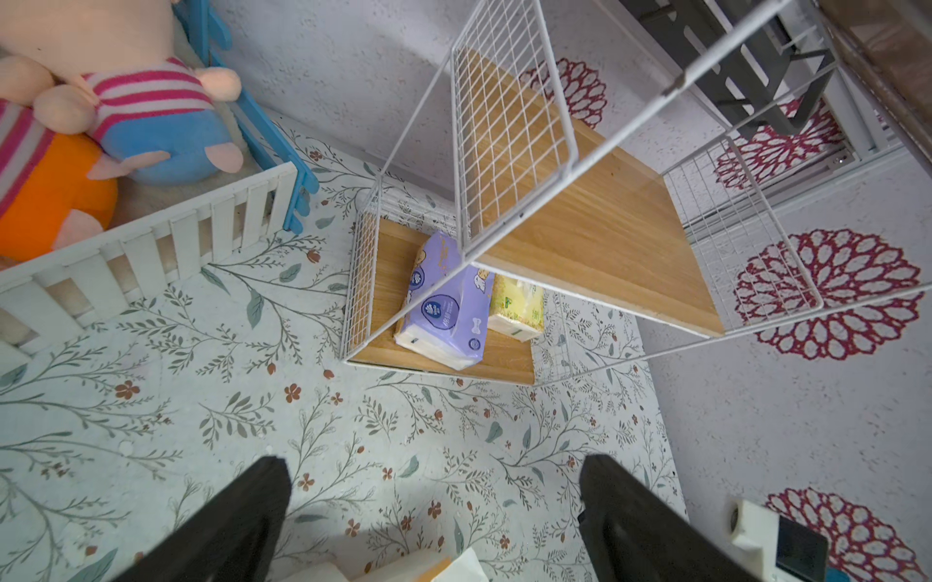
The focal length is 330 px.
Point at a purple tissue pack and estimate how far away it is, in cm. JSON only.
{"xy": [444, 326], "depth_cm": 36.8}
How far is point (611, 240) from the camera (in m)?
0.26
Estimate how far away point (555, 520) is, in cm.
43.9
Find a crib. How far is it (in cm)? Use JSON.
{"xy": [75, 285], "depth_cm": 22.3}
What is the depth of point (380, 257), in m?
0.43
